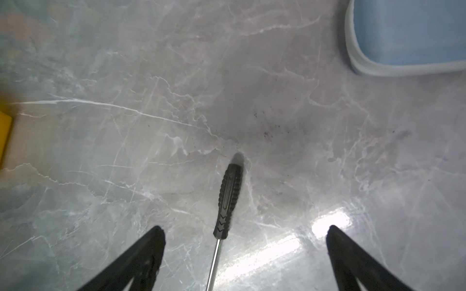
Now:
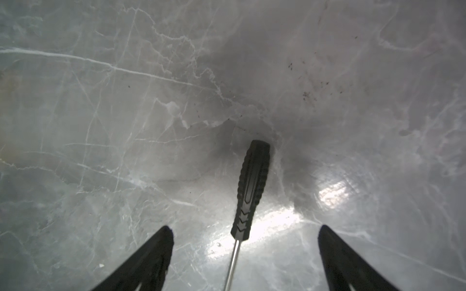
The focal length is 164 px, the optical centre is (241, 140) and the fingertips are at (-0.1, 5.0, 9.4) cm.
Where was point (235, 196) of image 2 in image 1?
[217, 204]
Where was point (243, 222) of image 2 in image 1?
[222, 224]
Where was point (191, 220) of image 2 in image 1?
[185, 225]
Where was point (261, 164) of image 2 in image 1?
[234, 180]
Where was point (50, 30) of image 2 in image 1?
[100, 88]
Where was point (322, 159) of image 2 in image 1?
[278, 178]
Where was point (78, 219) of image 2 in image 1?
[99, 224]
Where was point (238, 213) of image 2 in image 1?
[218, 217]
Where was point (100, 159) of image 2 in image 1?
[122, 177]
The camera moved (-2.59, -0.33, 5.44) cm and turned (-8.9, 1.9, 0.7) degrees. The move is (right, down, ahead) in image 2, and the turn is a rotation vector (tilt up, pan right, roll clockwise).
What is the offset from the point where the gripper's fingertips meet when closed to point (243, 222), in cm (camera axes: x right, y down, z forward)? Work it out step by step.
Same point in image 1: (222, 224)
Lens distortion: small
Corrected for the turn = (222, 224) rotated by (8.9, -1.9, -0.7) degrees = (219, 194)
Parallax in y = 194 − 222 = -28 px
Pixels from centre = 194 − 140 = 54 px
Depth = (focal length × move down − pixels from centre × move ahead) / parallax = (164 × (-0.33) − 54 × 5.44) / (-28) = (-54.12 − 293.76) / (-28) = -347.88 / (-28) = 12.4 cm
Right of the camera ≈ 0.1 cm
Down from the camera ≈ 5.8 cm
Offset = (right, down, depth) − fingertips = (0.1, 5.8, 12.4) − (-0.1, 5.0, 9.4) = (0.2, 0.8, 3.0) cm
Would closing now pinch that exact spot? no
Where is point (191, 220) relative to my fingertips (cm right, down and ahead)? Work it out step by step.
Same point in image 1: (185, 225)
Lens distortion: small
Corrected for the turn = (185, 225) rotated by (8.9, -1.9, -0.7) degrees = (184, 196)
Parallax in y = 196 − 220 = -24 px
Pixels from centre = 196 − 140 = 56 px
Depth = (focal length × move down − pixels from centre × move ahead) / parallax = (164 × (-0.33) − 56 × 5.44) / (-24) = (-54.12 − 304.64) / (-24) = -358.76 / (-24) = 14.9 cm
Right of the camera ≈ -4.6 cm
Down from the camera ≈ 6.9 cm
Offset = (right, down, depth) − fingertips = (-4.6, 6.9, 14.9) − (-0.1, 5.0, 9.4) = (-4.5, 1.9, 5.5) cm
Would closing now pinch that exact spot? no
